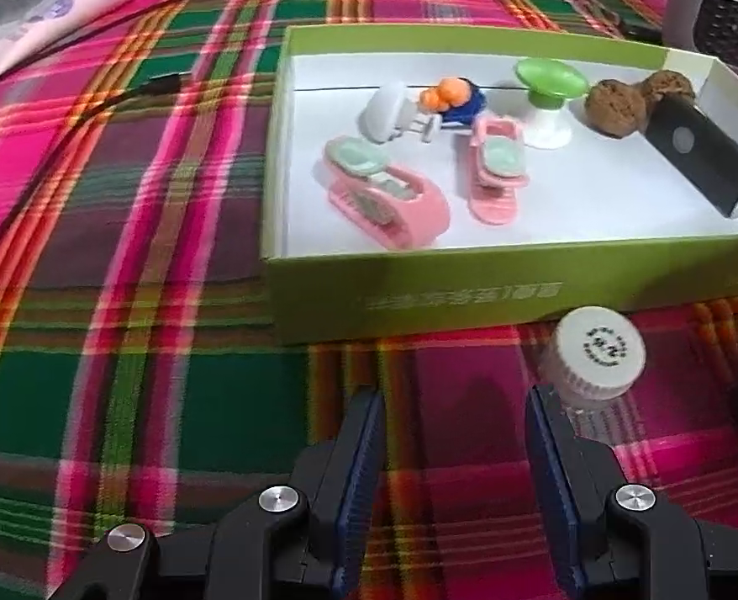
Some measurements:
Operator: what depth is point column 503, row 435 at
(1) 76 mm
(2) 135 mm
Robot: 2
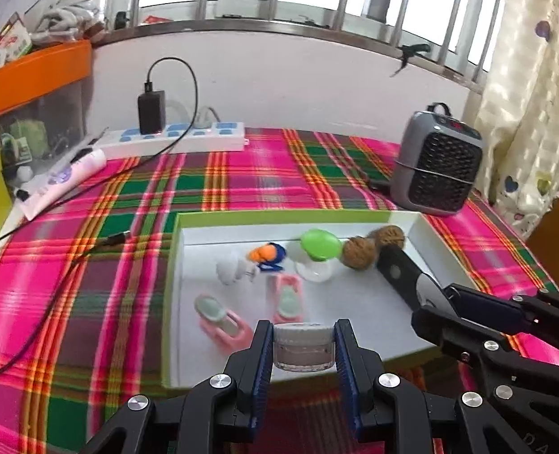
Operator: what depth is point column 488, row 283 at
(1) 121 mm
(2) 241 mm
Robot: 2
